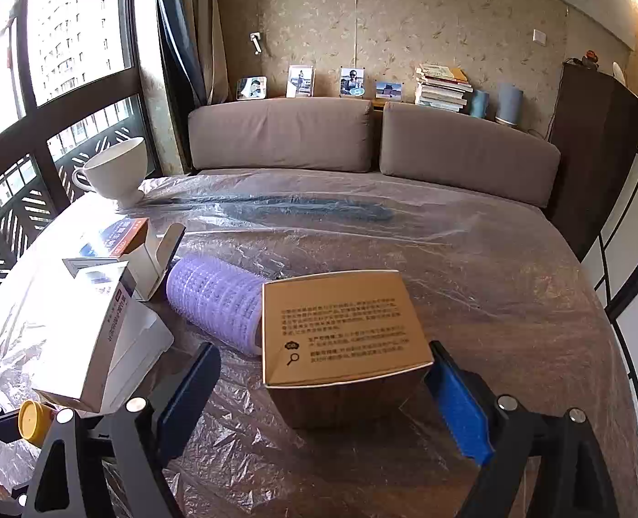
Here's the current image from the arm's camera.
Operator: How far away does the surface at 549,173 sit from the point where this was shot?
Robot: 39.6 in
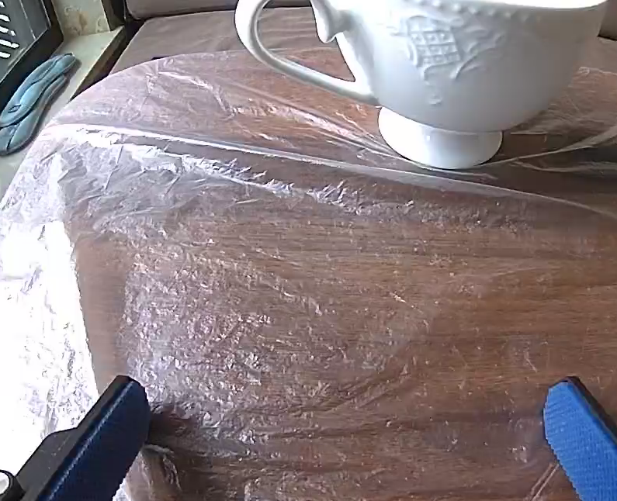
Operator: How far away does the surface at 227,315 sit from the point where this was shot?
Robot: 4.9 in
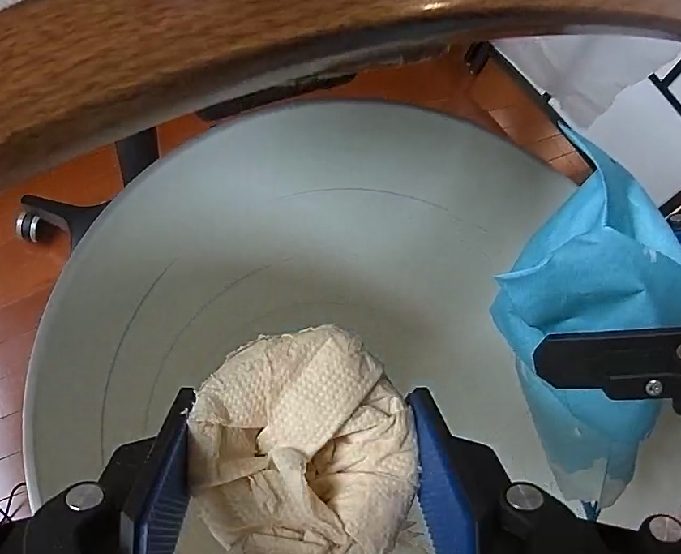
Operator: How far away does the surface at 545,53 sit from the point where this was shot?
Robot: 16.4 in
